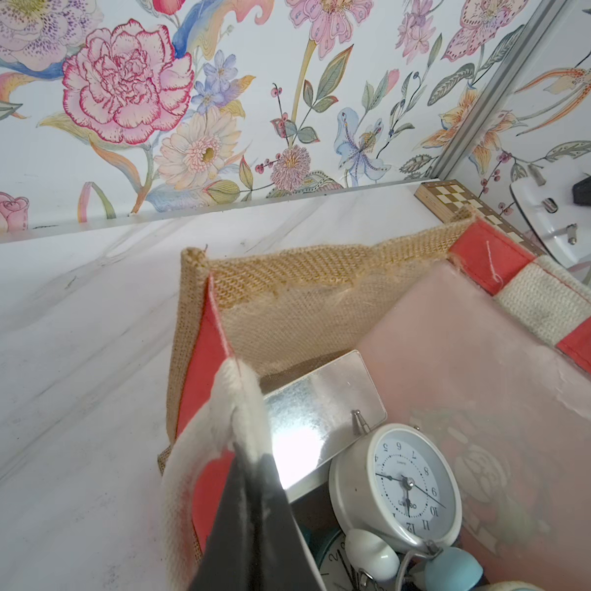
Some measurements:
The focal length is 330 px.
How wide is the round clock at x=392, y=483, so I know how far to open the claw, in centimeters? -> 8.2 cm, roughly.
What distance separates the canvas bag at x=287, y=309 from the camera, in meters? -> Roughly 0.183 m from the viewpoint.
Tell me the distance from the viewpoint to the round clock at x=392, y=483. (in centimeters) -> 21.3 cm, roughly.
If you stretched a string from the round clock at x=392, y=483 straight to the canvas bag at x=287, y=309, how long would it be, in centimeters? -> That's roughly 13.2 cm.
